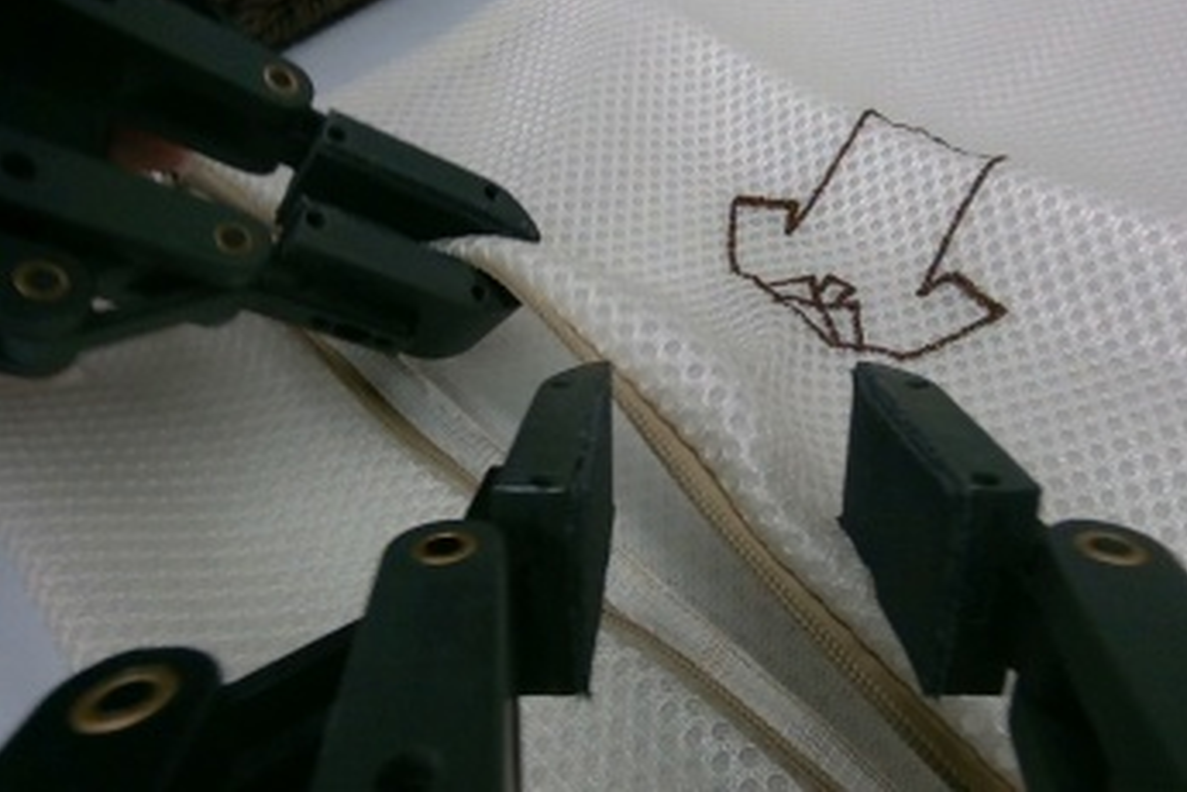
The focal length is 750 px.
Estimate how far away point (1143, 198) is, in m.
0.164
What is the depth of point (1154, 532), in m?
0.110
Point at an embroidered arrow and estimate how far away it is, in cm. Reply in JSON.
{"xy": [854, 315], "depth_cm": 15.1}
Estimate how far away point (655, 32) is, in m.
0.196
